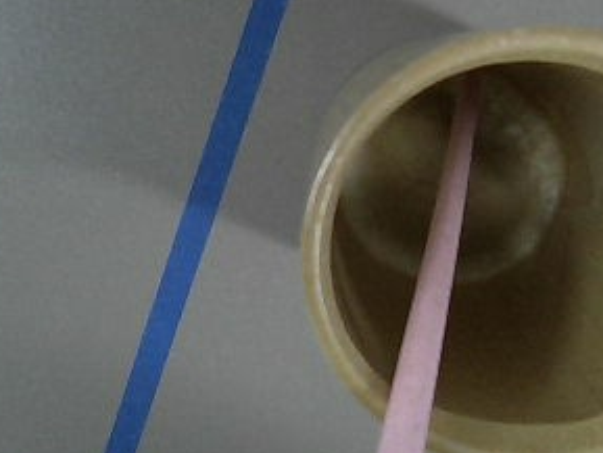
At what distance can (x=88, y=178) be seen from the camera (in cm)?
30.0

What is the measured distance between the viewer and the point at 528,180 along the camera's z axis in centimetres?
29.3

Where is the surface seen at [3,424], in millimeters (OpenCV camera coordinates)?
(-100, 67, 314)

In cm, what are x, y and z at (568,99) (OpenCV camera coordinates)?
(6.9, -3.3, 25.9)

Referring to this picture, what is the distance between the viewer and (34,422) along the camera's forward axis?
0.31 m

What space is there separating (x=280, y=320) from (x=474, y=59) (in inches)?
6.12

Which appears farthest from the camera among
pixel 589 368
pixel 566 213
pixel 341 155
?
pixel 566 213

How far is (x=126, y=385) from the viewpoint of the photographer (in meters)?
0.31

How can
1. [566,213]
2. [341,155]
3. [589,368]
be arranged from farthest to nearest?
1. [566,213]
2. [589,368]
3. [341,155]

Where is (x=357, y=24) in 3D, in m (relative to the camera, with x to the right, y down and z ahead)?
(0.016, -0.060, 0.292)

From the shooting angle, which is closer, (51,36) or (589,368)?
(589,368)

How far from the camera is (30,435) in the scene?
31.5 cm

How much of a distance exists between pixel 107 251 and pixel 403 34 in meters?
0.11

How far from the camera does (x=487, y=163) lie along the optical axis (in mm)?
294

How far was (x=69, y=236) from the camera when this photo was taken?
0.996ft

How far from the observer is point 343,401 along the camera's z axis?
0.31 meters

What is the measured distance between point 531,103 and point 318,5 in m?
0.07

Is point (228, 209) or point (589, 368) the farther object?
point (228, 209)

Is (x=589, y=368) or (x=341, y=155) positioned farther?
(x=589, y=368)

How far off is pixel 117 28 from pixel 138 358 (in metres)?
0.10

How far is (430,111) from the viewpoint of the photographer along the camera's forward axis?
0.944 feet

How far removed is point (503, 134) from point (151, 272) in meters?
0.12

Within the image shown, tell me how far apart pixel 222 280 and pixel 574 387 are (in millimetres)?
132
